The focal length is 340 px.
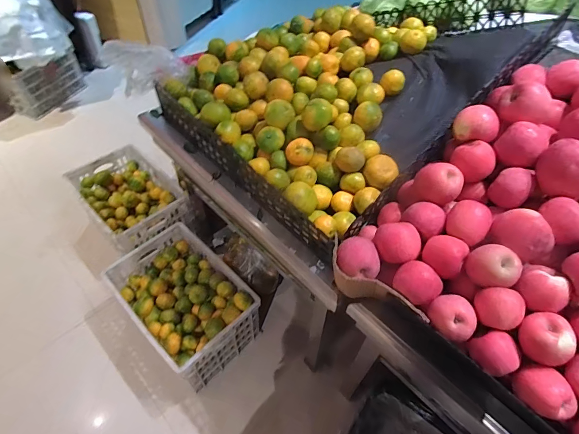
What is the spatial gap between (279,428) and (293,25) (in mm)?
1368

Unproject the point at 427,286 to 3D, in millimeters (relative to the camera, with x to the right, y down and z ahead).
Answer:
(236, 119, 584)

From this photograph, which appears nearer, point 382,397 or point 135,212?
point 382,397

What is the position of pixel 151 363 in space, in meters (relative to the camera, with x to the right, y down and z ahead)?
(-0.559, 0.594, 1.381)

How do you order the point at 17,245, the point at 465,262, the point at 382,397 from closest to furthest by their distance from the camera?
the point at 465,262 < the point at 382,397 < the point at 17,245

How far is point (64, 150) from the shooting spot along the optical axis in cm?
183.2

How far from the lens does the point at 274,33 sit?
3.395 ft

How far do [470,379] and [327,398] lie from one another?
0.756 metres

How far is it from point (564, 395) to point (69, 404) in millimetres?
1519

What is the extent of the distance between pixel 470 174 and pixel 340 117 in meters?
0.351

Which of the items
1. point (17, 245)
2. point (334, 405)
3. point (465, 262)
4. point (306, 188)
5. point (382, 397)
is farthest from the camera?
point (17, 245)

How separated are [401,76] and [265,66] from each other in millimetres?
363

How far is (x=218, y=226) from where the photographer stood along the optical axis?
5.296 ft

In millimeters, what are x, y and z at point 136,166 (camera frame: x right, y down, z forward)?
(-793, -260, 1766)

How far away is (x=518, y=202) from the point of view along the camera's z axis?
0.612m

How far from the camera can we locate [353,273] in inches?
24.66

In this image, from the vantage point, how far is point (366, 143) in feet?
2.712

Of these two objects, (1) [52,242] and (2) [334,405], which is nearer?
(2) [334,405]

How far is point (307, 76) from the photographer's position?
922 millimetres

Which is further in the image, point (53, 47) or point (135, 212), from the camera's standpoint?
point (53, 47)

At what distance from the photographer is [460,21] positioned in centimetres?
96.4

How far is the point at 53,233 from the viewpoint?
167.8 centimetres

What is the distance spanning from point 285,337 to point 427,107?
1.069 m
